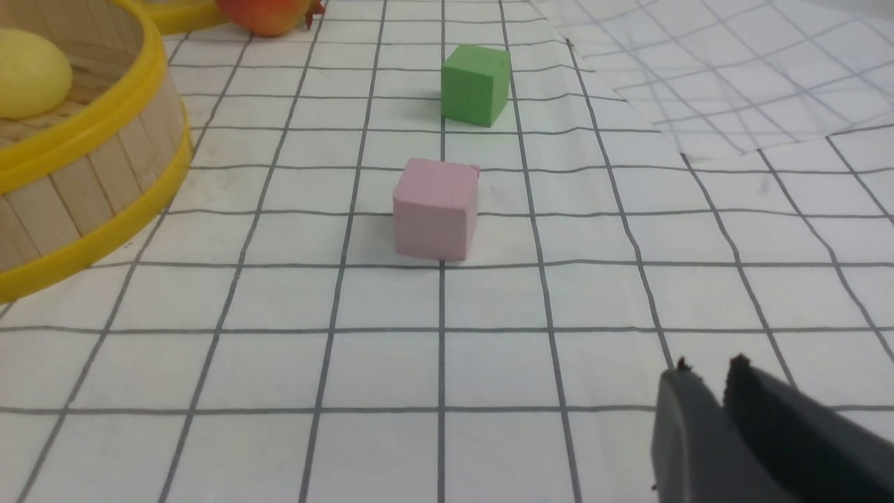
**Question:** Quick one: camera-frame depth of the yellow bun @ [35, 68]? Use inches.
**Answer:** Roughly 13.3in

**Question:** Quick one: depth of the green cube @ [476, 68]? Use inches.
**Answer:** Roughly 14.7in

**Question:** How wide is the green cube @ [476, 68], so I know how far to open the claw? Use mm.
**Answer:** Roughly 42mm

